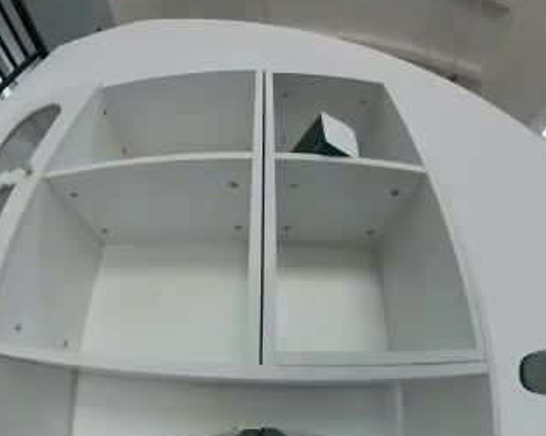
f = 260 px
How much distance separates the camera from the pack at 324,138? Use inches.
16.6 inches.

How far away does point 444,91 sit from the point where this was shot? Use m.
1.178 meters.

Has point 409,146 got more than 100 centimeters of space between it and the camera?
No.

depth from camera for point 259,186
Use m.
0.384 meters.

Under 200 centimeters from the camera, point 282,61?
Yes.

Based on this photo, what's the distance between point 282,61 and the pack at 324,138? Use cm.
100.0 centimeters.

